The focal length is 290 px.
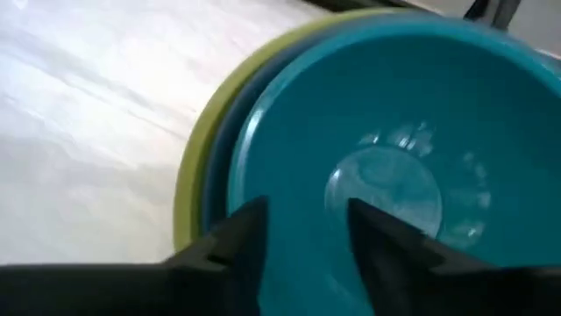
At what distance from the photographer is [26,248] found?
0.192m

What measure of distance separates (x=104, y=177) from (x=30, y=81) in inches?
4.50

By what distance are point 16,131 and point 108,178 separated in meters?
0.087

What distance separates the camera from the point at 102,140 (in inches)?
8.65

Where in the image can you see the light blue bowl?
(224,140)

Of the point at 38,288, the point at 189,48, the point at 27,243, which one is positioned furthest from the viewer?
the point at 189,48

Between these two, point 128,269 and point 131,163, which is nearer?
point 128,269

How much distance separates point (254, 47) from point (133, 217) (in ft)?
0.555

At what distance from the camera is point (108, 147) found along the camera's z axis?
21.8 cm

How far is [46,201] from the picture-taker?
203 millimetres

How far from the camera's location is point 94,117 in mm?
226

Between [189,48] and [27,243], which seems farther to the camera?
[189,48]

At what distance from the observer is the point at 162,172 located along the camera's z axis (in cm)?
21.3

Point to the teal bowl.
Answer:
[385,104]

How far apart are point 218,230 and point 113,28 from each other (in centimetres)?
26.5

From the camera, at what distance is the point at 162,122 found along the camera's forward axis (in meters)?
0.226

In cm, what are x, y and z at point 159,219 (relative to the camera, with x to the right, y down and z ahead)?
(-8.7, 4.2, 20.2)

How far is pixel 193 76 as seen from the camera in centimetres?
24.1

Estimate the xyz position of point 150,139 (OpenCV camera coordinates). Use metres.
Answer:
(-0.103, -0.016, 0.221)
